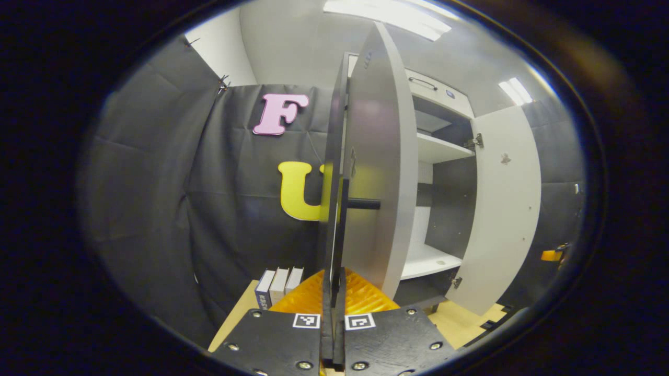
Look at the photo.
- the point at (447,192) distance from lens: 59.2 cm
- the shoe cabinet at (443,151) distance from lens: 48.8 cm
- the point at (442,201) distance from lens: 61.6 cm
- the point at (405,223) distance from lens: 12.5 cm
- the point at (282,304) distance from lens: 7.8 cm
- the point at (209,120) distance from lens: 69.4 cm
